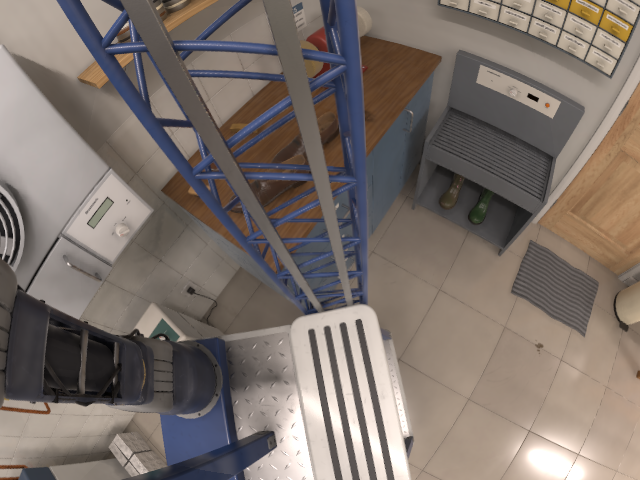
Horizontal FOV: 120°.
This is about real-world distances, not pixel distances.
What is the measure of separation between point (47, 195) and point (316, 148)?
2.139ft

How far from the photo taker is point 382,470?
1.301 feet

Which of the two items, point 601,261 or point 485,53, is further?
point 601,261

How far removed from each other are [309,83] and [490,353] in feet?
5.68

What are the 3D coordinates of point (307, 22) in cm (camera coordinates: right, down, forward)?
(-6.1, -106.7, 124.0)

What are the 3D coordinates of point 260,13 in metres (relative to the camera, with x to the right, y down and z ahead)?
(-0.244, -0.930, 1.002)

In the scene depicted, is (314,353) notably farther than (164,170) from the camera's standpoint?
No

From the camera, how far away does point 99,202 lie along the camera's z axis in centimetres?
60.1

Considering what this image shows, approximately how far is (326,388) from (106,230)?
646mm

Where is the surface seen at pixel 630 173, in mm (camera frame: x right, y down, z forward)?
(1534, -329, 928)

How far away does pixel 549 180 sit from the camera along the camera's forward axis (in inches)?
44.60

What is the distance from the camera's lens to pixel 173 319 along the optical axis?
111.0 centimetres

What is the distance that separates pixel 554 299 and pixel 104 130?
2331mm

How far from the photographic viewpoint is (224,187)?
1021 millimetres

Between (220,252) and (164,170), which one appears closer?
(164,170)

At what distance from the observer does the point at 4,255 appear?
0.39 m

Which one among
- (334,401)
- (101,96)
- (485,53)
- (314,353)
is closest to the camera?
(334,401)

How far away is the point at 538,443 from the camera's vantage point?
1126 mm

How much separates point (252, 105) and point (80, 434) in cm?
200.2

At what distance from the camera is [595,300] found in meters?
1.39

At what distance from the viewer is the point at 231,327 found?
170.3cm

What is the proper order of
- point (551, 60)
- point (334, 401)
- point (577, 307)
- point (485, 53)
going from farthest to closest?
point (577, 307), point (485, 53), point (551, 60), point (334, 401)

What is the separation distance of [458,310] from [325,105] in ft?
4.14
